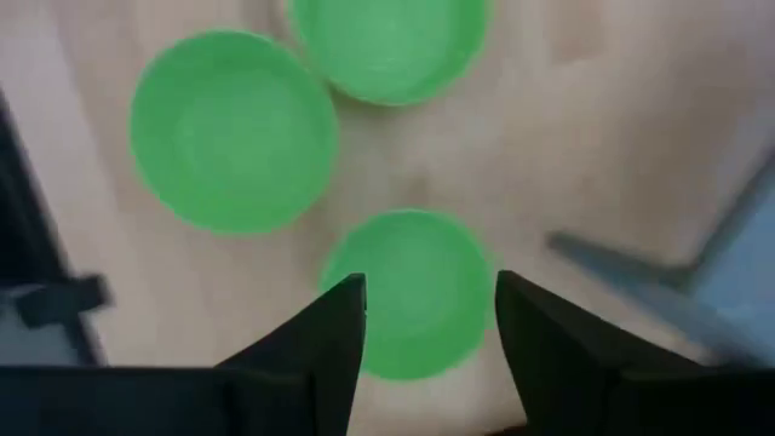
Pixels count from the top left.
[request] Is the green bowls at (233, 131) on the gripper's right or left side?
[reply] Left.
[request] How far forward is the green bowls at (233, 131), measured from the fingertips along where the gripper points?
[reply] 17 cm.
